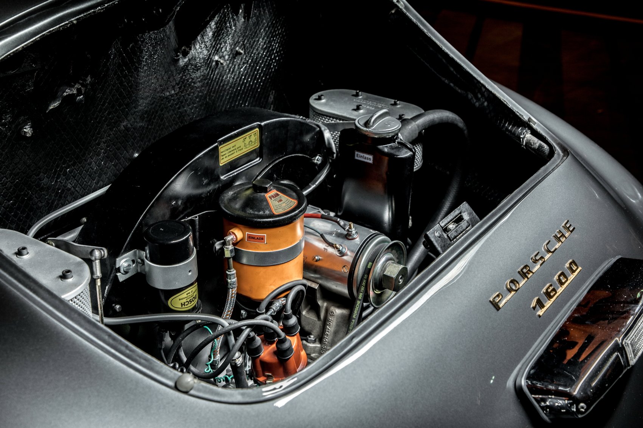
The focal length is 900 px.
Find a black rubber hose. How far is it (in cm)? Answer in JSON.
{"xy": [455, 180], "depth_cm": 153.7}
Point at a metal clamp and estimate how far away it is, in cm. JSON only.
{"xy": [157, 270], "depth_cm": 108.9}
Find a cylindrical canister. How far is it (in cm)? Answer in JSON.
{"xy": [265, 235], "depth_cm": 115.0}
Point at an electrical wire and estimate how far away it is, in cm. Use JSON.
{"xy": [230, 353], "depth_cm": 105.4}
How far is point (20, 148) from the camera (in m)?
1.186
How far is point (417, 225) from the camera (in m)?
1.627
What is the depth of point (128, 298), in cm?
113.7
